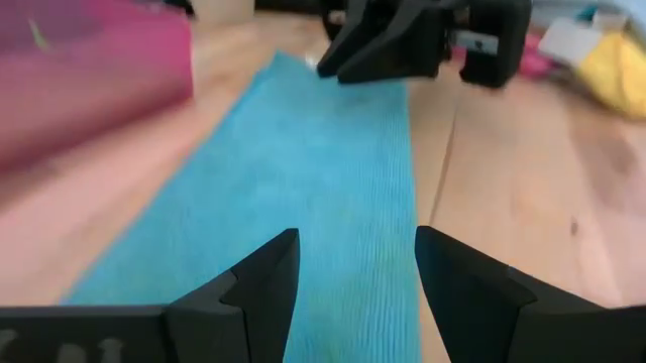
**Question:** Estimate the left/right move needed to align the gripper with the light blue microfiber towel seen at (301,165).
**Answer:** 2.7cm to the left

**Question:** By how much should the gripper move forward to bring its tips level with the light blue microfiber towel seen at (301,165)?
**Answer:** 11.4cm

